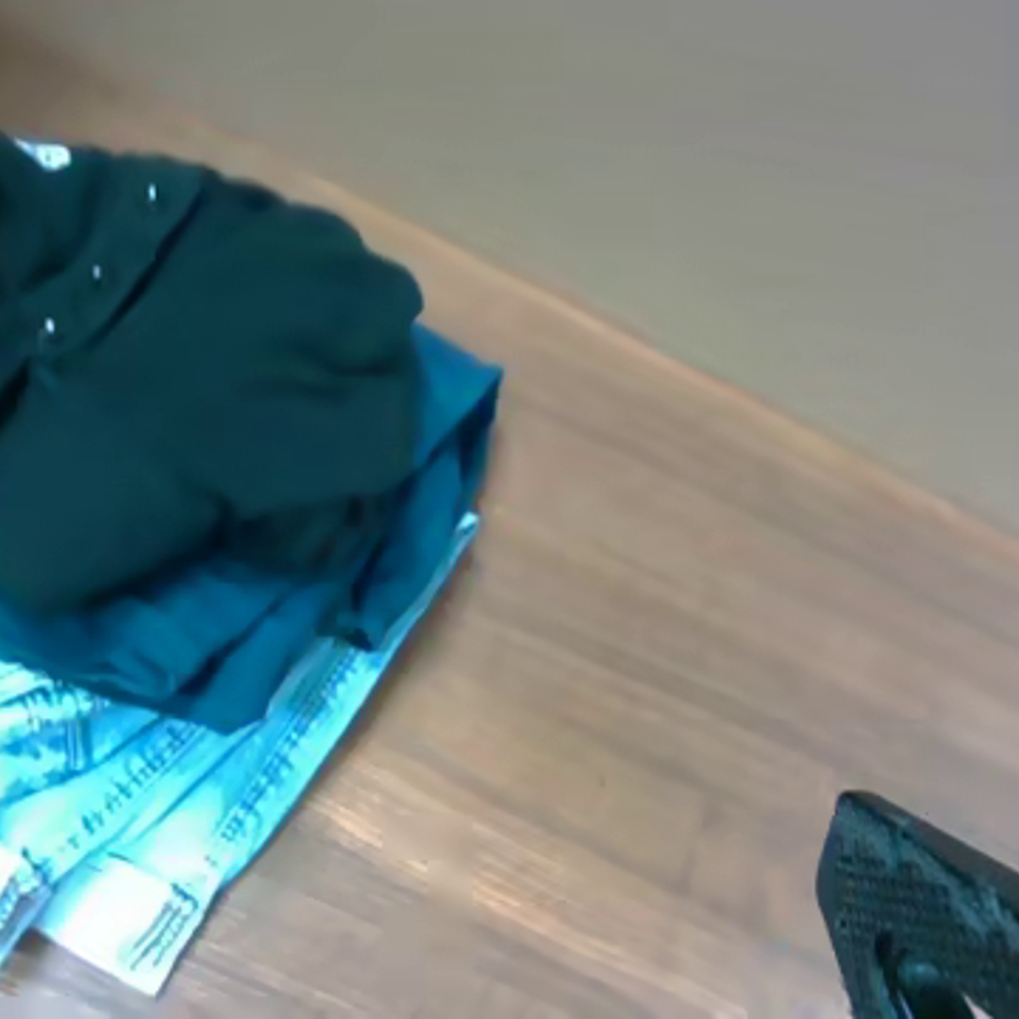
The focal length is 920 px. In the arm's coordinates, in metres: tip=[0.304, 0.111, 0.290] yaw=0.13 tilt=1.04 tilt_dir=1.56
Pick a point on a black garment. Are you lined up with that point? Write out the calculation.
Black garment: at (134, 321)
Spot straight below the gripper: (182, 1015)
Gap right in the image ~ -0.054 m
Gap up in the image ~ 0.226 m
Image right, in the arm's axes = (cos(yaw), sin(yaw)) = (cos(0.13), sin(0.13)) = (0.992, 0.130)
Image up, in the arm's axes = (-sin(yaw), cos(yaw)) = (-0.130, 0.992)
Move = gap right * image right + gap up * image up = -0.054 * (0.992, 0.130) + 0.226 * (-0.130, 0.992) = (-0.083, 0.217) m
Target = tip + move = (0.304, 0.111) + (-0.083, 0.217) = (0.221, 0.328) m
Distance to move = sqrt((-0.083)**2 + 0.217**2) = 0.232 m
Lined up (within 0.02 m)? 0.232 >= 0.02, so no
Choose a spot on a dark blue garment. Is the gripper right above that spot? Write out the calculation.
Dark blue garment: at (185, 646)
Spot straight below the gripper: (182, 1015)
Gap right in the image ~ -0.018 m
Gap up in the image ~ 0.108 m
Image right, in the arm's axes = (cos(yaw), sin(yaw)) = (cos(0.13), sin(0.13)) = (0.992, 0.130)
Image up, in the arm's axes = (-sin(yaw), cos(yaw)) = (-0.130, 0.992)
Move = gap right * image right + gap up * image up = -0.018 * (0.992, 0.130) + 0.108 * (-0.130, 0.992) = (-0.032, 0.105) m
Target = tip + move = (0.304, 0.111) + (-0.032, 0.105) = (0.272, 0.216) m
Distance to move = sqrt((-0.032)**2 + 0.105**2) = 0.110 m
Lined up (within 0.02 m)? 0.110 >= 0.02, so no
